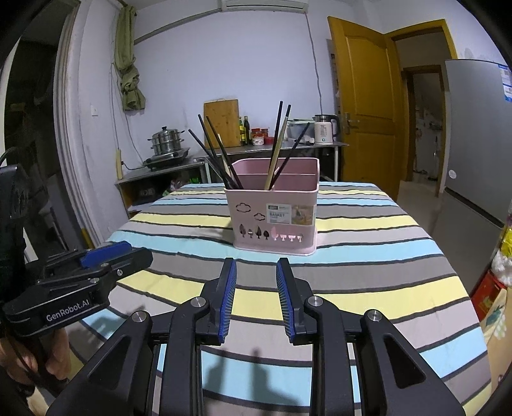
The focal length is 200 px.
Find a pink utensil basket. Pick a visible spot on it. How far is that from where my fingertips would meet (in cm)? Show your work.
Where the fingertips would meet: pixel (256, 269), depth ≈ 12.9 cm
Pink utensil basket: pixel (276, 220), depth ≈ 30.0 cm
Forward = object depth - fingertip depth = 30.0 - 12.9 = 17.1 cm
Right of the fingertips ≈ 3.2 cm
Down from the fingertips ≈ -2.9 cm
Total distance = √(forward² + right² + down²) = √(17.1² + 3.2² + (-2.9)²) = 17.6 cm
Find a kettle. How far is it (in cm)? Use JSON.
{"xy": [326, 130], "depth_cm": 130.3}
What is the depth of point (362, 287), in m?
0.226
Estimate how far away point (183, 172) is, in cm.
136.8
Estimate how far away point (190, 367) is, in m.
0.045
